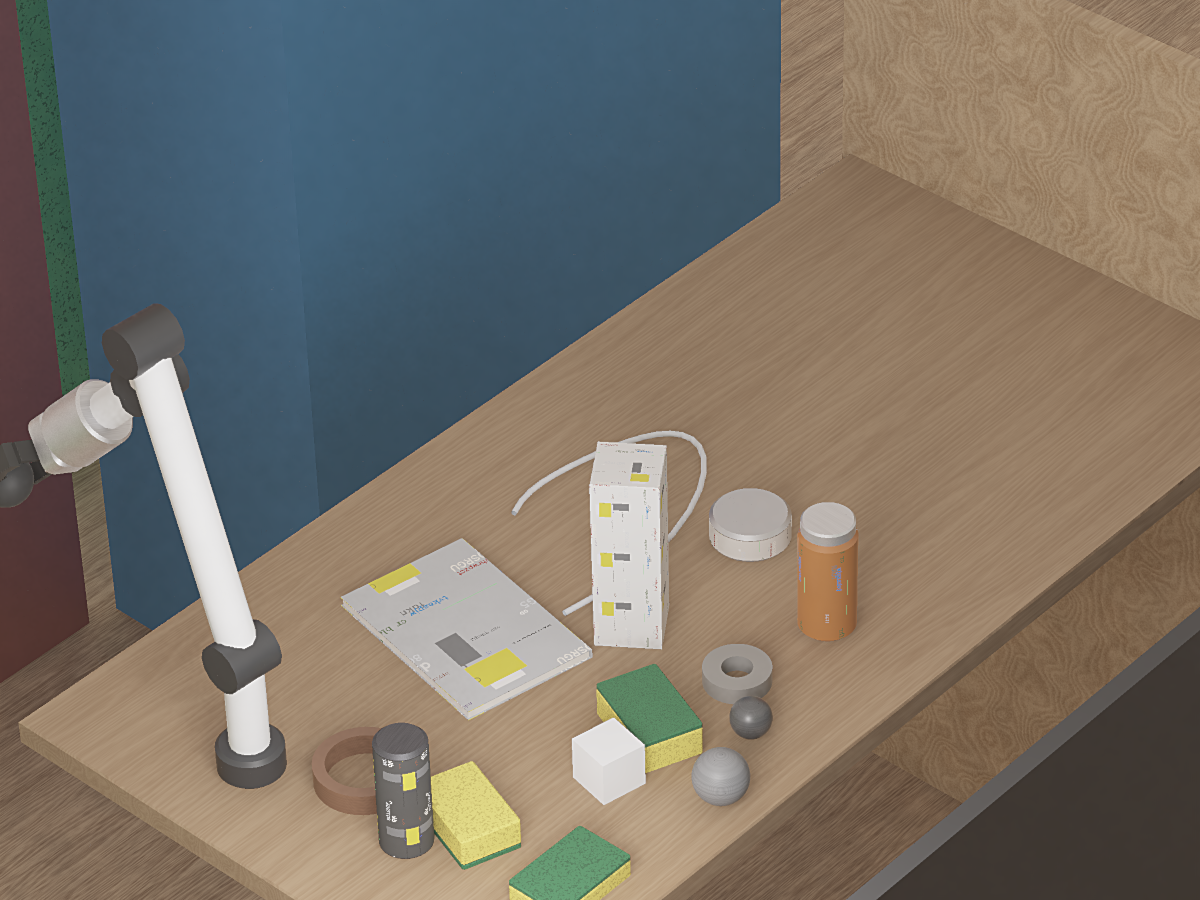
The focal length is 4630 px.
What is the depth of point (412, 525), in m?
4.80
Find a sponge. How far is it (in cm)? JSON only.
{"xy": [652, 715], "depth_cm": 450.2}
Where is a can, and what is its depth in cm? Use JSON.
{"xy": [750, 525], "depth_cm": 473.5}
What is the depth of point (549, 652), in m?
4.62
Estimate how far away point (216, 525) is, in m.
4.35
